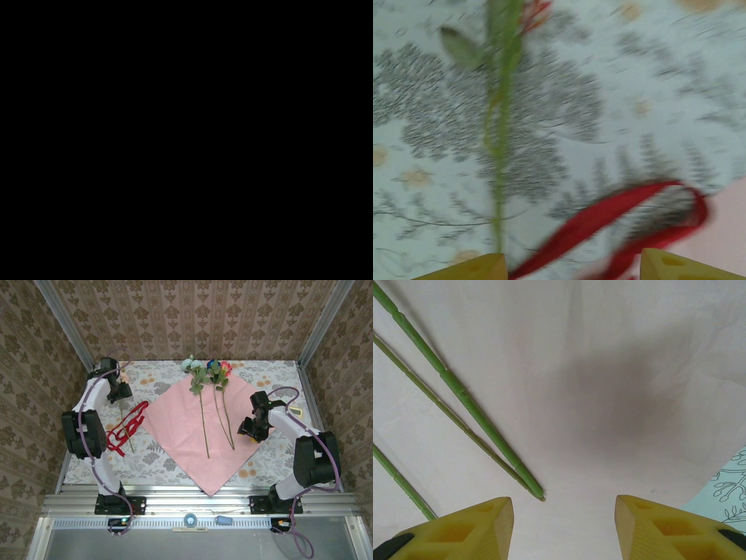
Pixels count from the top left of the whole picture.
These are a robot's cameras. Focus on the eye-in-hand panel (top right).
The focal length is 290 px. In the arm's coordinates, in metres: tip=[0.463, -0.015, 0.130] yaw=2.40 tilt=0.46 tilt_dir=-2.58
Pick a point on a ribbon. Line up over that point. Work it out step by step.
Ribbon: at (593, 224)
Spot straight below the gripper: (551, 209)
Offset right in the picture ≈ 0.028 m
Offset up in the picture ≈ -0.012 m
Picture right, in the arm's axes = (cos(yaw), sin(yaw)) = (cos(2.40), sin(2.40)) = (-0.737, 0.675)
Picture up, in the arm's axes = (-sin(yaw), cos(yaw)) = (-0.675, -0.737)
Move = offset right · picture right + offset up · picture up = 0.028 · (-0.737, 0.675) + (-0.012) · (-0.675, -0.737) = (-0.013, 0.028) m
Goal = tip + move = (0.463, -0.015) + (-0.013, 0.028) = (0.450, 0.013) m
Distance to move = √((-0.013)² + 0.028²) = 0.031 m
Already lined up (within 0.02 m)? 0.031 ≥ 0.02, so no
